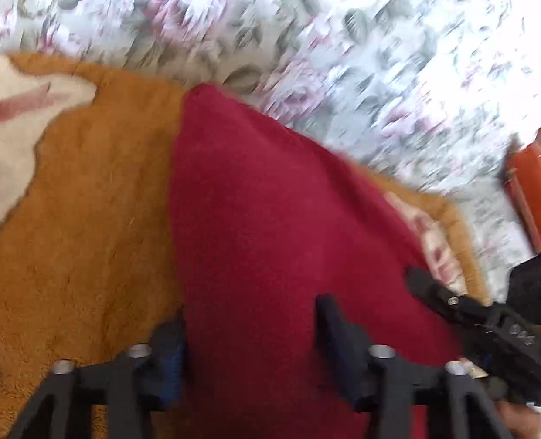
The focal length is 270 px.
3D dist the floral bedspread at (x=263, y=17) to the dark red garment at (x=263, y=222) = 0.234 m
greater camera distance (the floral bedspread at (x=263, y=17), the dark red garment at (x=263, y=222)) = the floral bedspread
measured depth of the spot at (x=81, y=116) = 0.164 m
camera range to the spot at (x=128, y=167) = 0.164 m
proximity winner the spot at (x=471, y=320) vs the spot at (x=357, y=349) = the spot at (x=357, y=349)
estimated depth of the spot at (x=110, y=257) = 0.126 m
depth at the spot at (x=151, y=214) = 0.154 m
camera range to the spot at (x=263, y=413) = 0.075 m
